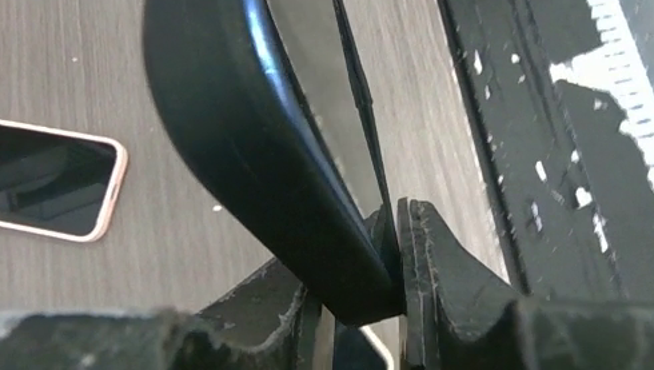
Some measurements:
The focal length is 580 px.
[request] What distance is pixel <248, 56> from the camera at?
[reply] 6.3 centimeters
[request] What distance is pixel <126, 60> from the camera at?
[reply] 46.6 centimeters
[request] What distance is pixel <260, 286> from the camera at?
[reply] 9.3 centimeters
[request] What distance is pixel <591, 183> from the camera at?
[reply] 39.1 centimeters
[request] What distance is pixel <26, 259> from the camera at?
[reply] 43.9 centimeters
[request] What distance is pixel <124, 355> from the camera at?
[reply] 3.8 centimeters
